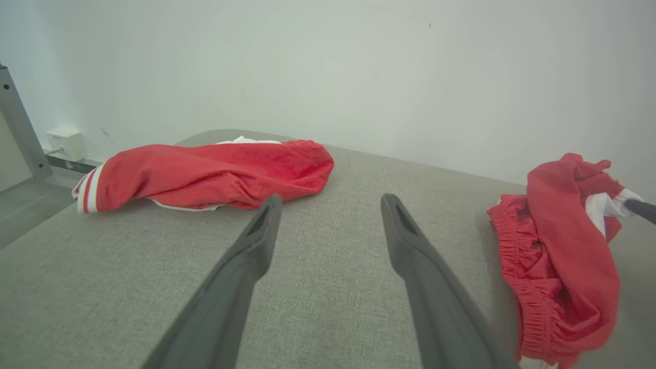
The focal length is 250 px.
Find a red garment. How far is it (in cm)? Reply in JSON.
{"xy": [201, 177], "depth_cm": 23.3}
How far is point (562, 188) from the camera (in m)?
0.268
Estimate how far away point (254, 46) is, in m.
0.579
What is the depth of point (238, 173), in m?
0.243
